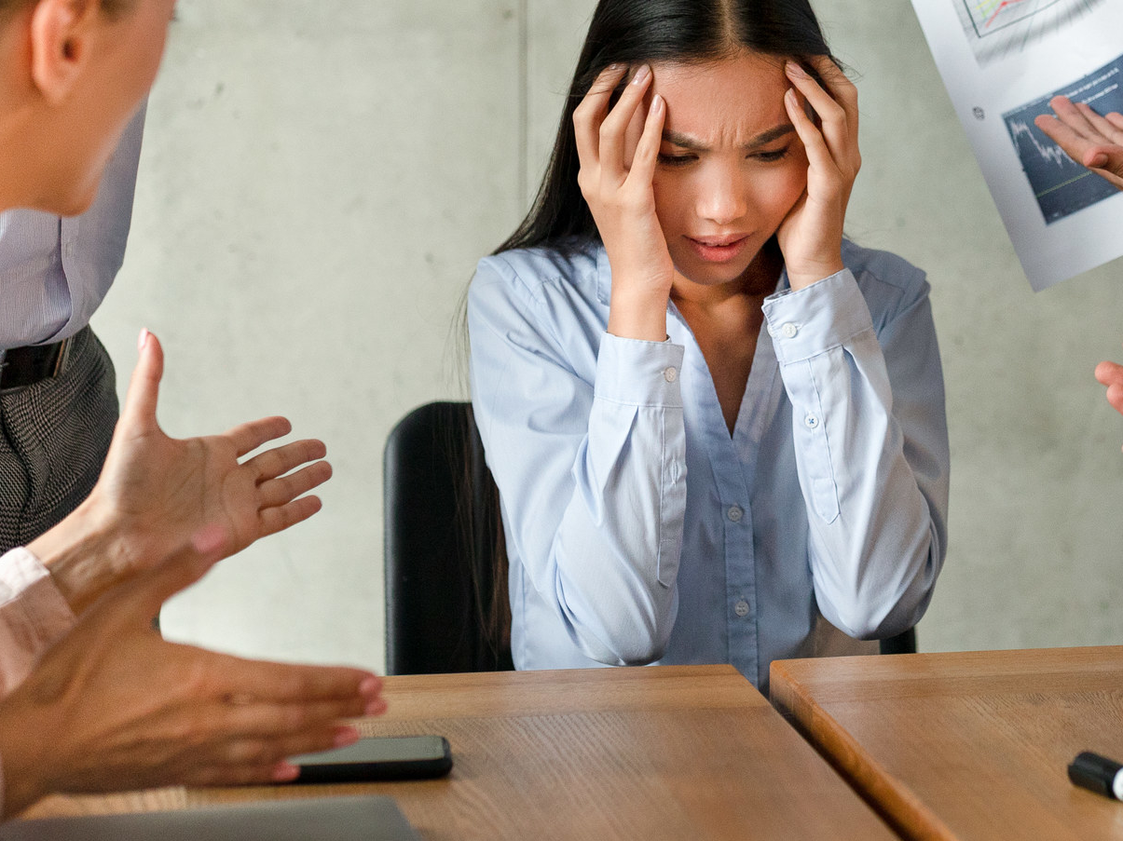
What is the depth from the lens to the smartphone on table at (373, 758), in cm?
153.8
